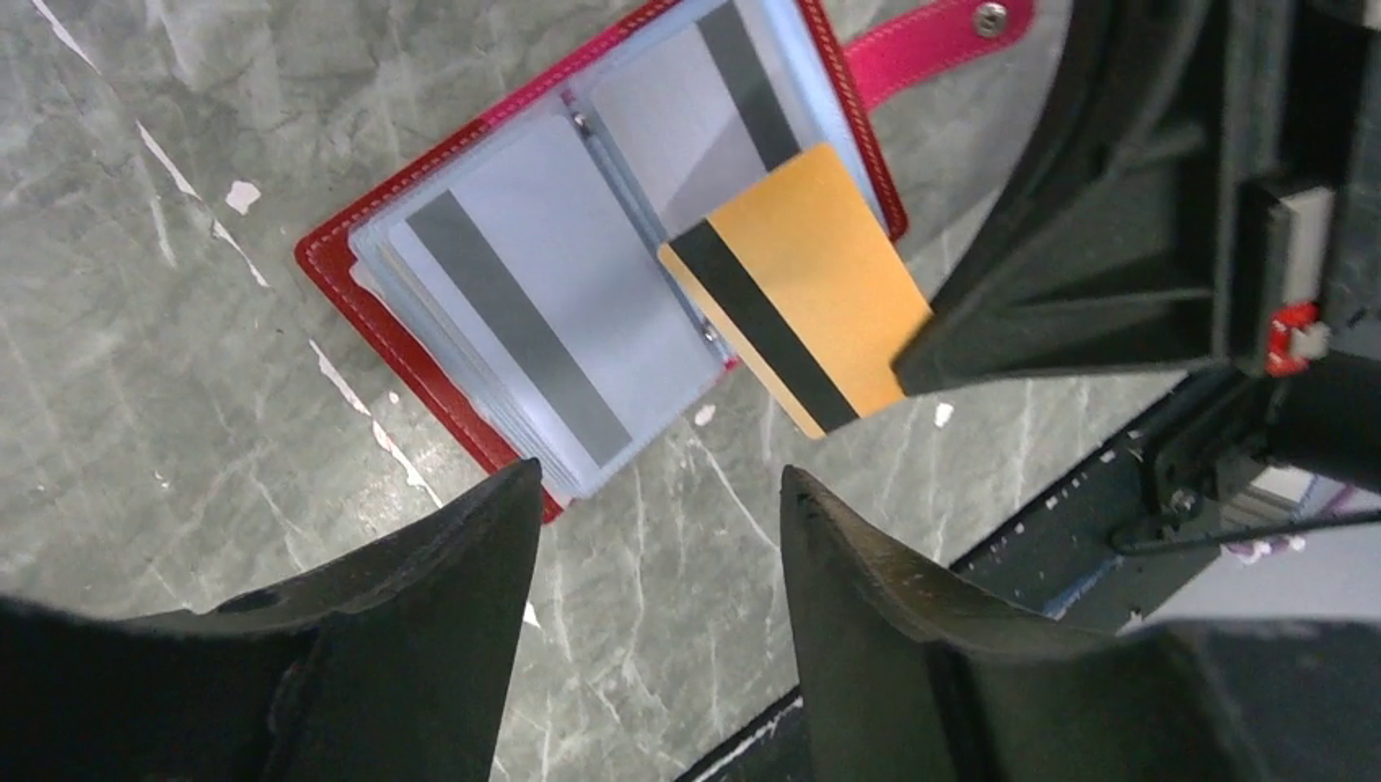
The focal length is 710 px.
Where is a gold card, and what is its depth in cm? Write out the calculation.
Pixel: (789, 267)
Endpoints: (739, 352), (892, 248)
Size in the image = √((892 - 739)² + (352 - 248)²) = 185 px
Real size ≈ 5.1 cm
Distance from the camera = focal length · real size / size in the image = 710 · 5.1 / 185 = 19.6 cm
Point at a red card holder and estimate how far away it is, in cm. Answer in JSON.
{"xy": [951, 31], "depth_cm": 21.0}
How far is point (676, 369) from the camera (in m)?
0.213
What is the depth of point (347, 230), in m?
0.173
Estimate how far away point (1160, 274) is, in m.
0.174
